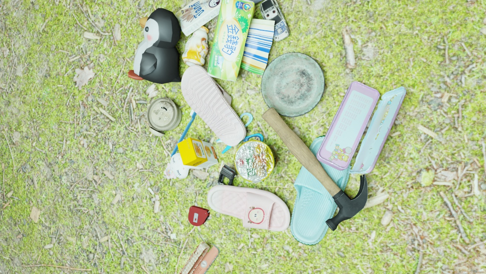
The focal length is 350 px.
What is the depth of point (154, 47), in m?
0.852
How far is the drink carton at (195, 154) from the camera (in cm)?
91.4
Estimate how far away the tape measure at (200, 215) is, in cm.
97.2
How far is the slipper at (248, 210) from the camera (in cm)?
88.5
